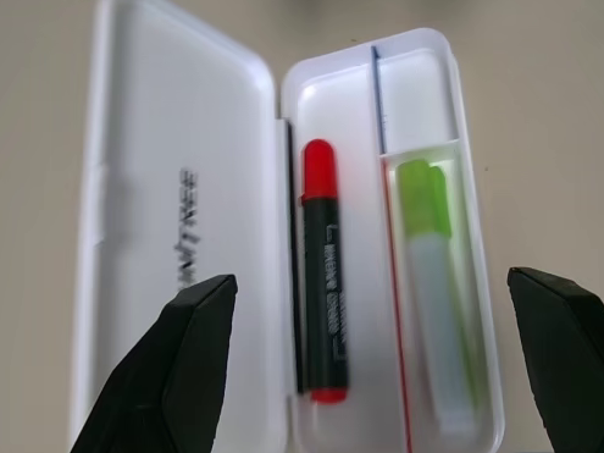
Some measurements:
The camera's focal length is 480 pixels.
Input: Teleop here, how wide is the lime-green highlighter at pixel (419, 180) so I can set the jaws, in m?
Output: I'd say 0.017 m.
Input: How far into the scene is the lime-green highlighter at pixel (419, 180), counting from the camera, in m?
Output: About 0.203 m from the camera.
Input: Ignore everything else; how wide is the marker at pixel (325, 304), in m?
Output: 0.015 m, roughly.
Input: What depth does the camera see the marker at pixel (325, 304) at, in m?
Output: 0.206 m or so.
Input: What length does the lime-green highlighter at pixel (419, 180) have, in m?
Output: 0.113 m or so.
